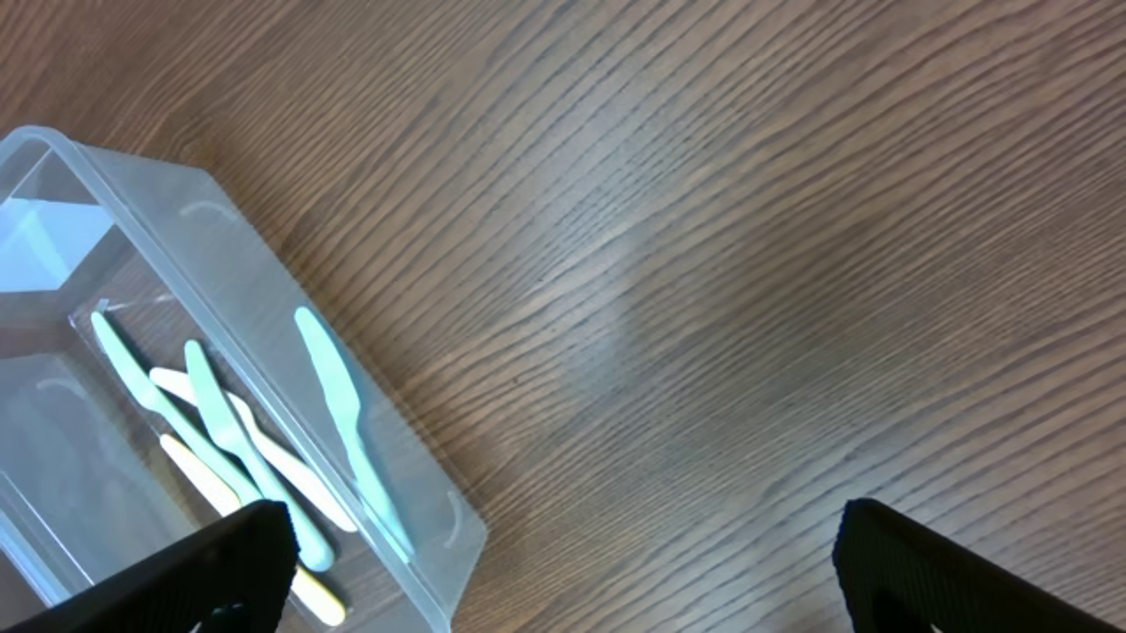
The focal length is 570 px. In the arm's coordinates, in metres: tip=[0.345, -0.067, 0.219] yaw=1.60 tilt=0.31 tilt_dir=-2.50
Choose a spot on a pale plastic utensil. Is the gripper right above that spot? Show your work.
Pale plastic utensil: at (169, 378)
Going straight down, the gripper lands at: (634, 306)
Error right in the picture ≈ -0.306 m
Error up in the picture ≈ -0.059 m
Picture right, in the arm's axes = (cos(yaw), sin(yaw)) = (cos(1.60), sin(1.60)) = (-0.029, 1.000)
Picture up, in the arm's axes = (-sin(yaw), cos(yaw)) = (-1.000, -0.029)
Move = error right × picture right + error up × picture up = -0.306 × (-0.029, 1.000) + (-0.059) × (-1.000, -0.029) = (0.068, -0.304) m
New position = tip + move = (0.345, -0.067) + (0.068, -0.304) = (0.413, -0.371) m
Length of the move = √(0.068² + (-0.304)²) = 0.312 m
Lined up (within 0.02 m)? 0.312 ≥ 0.02, so no
